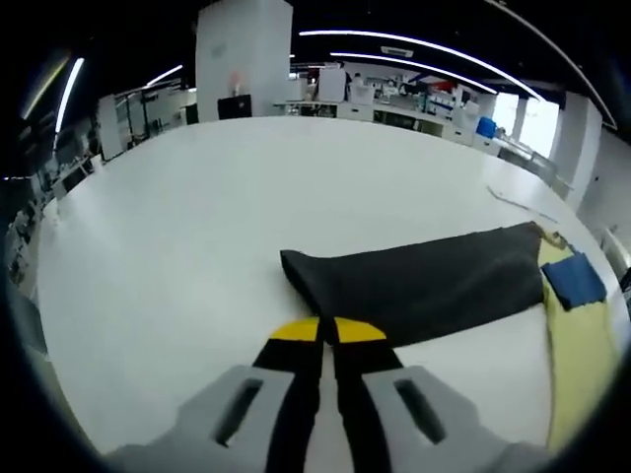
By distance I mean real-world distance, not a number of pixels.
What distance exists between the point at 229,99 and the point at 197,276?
2456 millimetres

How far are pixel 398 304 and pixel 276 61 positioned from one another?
117.46 inches

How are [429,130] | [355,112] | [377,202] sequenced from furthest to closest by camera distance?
1. [429,130]
2. [355,112]
3. [377,202]

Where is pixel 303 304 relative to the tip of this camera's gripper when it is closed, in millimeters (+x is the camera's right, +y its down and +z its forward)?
(-14, 5, 30)

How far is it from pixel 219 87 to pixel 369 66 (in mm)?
4597

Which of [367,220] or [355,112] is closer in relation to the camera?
[367,220]

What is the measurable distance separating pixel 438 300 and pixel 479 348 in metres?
0.062

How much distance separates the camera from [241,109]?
187.5cm

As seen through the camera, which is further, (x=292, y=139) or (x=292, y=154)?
(x=292, y=139)

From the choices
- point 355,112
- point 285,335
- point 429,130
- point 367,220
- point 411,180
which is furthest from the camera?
point 429,130

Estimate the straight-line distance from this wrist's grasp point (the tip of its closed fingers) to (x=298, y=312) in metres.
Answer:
0.031

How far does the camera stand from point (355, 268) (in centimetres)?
17.7

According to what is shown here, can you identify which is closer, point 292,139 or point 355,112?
point 292,139

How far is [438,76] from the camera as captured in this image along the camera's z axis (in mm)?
3999

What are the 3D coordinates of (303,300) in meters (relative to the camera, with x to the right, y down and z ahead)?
(-0.017, 0.053, 0.158)

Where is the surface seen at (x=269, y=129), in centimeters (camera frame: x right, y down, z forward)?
(-20.4, -38.7, 68.8)

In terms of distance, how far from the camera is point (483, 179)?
42.7 cm

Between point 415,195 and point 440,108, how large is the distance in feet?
20.051

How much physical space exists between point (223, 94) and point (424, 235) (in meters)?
2.696

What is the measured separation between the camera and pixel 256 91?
1.964 meters

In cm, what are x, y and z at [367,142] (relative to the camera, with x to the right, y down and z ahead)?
(12.5, -26.6, 55.9)

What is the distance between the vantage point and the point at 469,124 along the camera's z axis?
1707 millimetres

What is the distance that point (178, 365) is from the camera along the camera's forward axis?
100 mm

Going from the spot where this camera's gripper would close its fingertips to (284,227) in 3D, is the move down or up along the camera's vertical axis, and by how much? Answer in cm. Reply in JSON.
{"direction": "up", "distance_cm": 5.7}

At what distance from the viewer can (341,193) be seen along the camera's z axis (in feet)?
0.973

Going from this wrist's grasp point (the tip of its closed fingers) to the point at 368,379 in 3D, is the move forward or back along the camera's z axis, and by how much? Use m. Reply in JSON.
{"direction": "back", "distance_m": 0.066}

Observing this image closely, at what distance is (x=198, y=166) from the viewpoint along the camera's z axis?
1.301 ft
